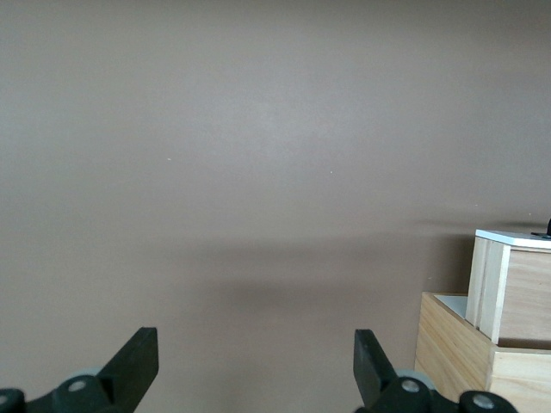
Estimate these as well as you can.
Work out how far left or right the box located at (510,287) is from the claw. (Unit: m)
0.323 right
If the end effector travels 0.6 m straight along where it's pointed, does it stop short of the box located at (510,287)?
no
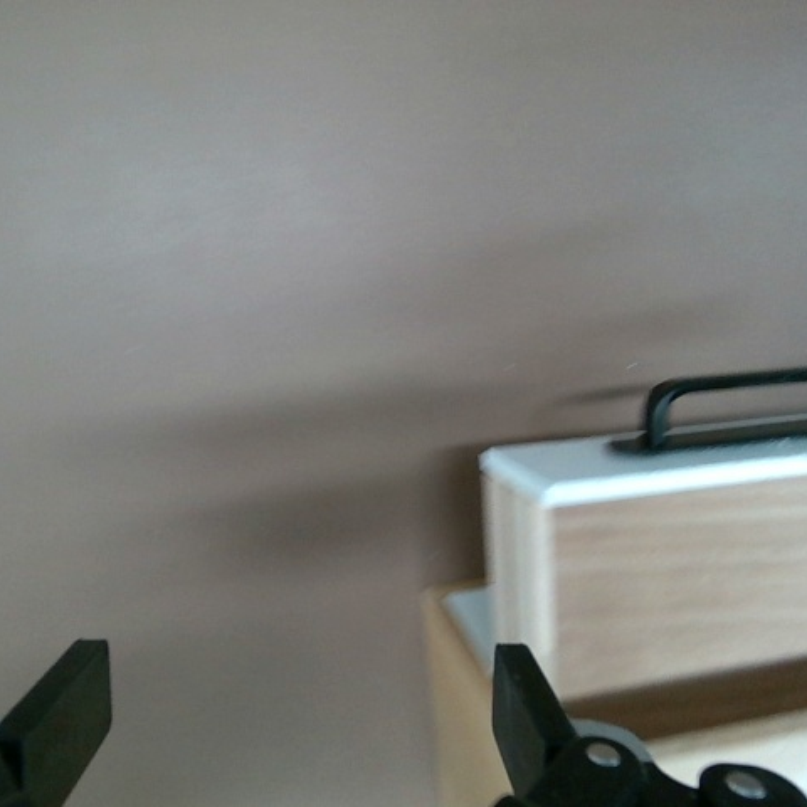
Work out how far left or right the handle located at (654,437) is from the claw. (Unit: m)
0.168 right
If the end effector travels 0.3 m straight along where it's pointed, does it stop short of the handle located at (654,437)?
no
